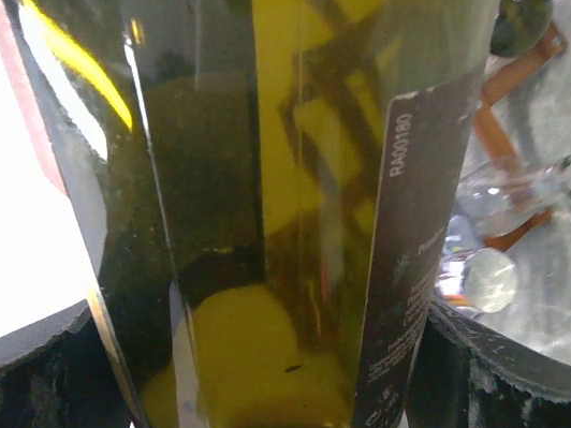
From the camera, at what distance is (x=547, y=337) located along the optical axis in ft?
1.209

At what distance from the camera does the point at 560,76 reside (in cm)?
41.5

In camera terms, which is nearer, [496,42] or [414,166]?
[414,166]

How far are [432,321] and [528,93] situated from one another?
43.0 cm

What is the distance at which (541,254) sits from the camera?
39.4cm

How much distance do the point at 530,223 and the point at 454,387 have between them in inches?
13.76

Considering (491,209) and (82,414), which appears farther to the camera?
(491,209)

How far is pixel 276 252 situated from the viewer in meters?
0.064

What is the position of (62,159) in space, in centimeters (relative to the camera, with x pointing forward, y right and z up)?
(6.1, -2.9, 0.7)

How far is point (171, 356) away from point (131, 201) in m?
0.029

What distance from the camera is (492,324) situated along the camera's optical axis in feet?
1.441

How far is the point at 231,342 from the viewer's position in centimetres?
7.2

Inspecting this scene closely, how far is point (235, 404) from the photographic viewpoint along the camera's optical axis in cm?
7.9

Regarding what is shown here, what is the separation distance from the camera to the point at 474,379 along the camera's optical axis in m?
0.087

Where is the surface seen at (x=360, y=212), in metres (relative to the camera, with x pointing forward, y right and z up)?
(0.064, 0.010, 0.000)

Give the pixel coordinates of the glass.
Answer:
[269,239]

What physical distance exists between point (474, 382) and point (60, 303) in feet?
1.920
